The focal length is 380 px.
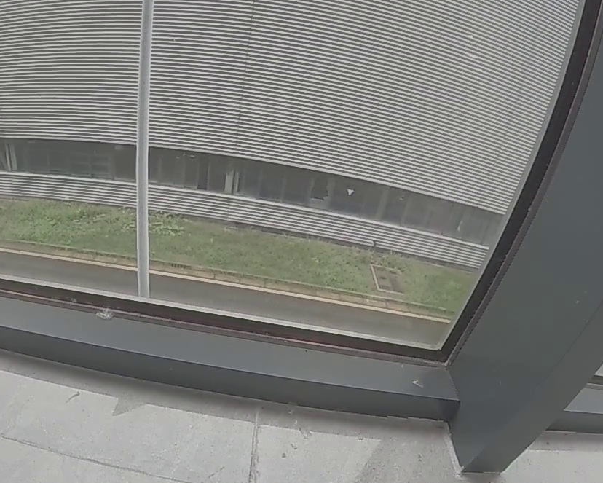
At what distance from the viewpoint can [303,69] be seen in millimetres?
370

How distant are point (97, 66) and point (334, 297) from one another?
0.382 m

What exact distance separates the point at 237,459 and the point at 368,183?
1.080 ft

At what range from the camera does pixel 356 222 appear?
44.1cm

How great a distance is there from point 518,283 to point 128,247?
0.459 m

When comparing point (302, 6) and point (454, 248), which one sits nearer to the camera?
point (302, 6)

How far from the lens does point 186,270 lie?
45.5 centimetres

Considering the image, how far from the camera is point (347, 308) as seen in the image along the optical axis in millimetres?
488

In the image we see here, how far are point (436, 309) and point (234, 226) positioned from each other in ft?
0.928

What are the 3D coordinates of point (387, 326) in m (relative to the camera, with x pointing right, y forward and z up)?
(0.117, 0.501, -0.110)

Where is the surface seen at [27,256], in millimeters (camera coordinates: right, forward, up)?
(-369, 432, -9)

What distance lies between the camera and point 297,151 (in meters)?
0.404

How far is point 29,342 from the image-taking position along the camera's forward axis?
0.386 m

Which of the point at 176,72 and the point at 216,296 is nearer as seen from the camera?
the point at 176,72

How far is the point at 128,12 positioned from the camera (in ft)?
1.084

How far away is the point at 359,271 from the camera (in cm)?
46.7

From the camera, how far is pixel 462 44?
0.364m

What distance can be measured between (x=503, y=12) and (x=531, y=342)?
32.9cm

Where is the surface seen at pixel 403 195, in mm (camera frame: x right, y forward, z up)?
(114, 429, 52)

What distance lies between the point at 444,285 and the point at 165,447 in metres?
0.387
